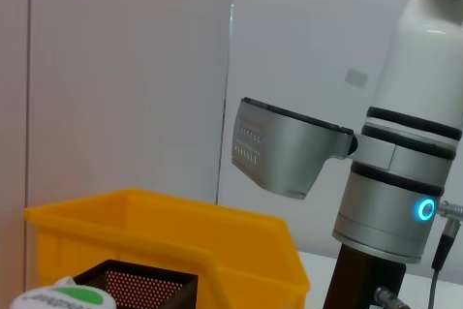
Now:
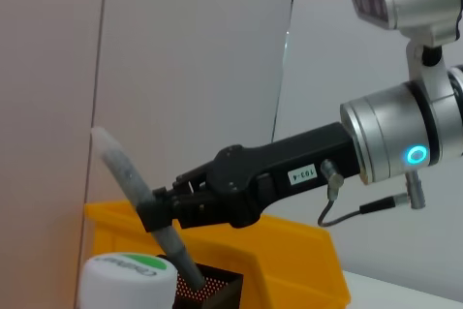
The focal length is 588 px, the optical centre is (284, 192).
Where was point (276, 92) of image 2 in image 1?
[223, 74]
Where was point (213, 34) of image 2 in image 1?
[152, 18]
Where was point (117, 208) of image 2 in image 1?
[61, 210]
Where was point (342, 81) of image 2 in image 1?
[290, 61]
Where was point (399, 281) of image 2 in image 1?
hidden
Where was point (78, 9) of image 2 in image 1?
[2, 1]
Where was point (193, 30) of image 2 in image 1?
[130, 15]
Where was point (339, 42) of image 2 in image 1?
[285, 20]
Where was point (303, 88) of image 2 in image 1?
[251, 69]
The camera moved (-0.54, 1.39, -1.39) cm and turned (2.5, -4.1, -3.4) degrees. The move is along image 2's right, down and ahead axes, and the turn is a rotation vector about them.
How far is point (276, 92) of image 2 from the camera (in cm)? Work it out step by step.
Same point in image 1: (223, 74)
Lens distortion: small
With the camera's turn undone = (223, 74) rotated by (-2.5, 4.1, 3.4) degrees = (272, 99)
Shift in y = 99 - 92 = 7 px, too small to triangulate
Depth by eye ≈ 92.4 cm
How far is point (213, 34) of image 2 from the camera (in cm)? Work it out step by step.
Same point in image 1: (152, 18)
Lens distortion: small
With the camera's turn undone = (152, 18) rotated by (-2.5, 4.1, 3.4) degrees = (206, 41)
Shift in x = 206 - 213 = -7 px, too small to triangulate
Depth by eye ≈ 72.3 cm
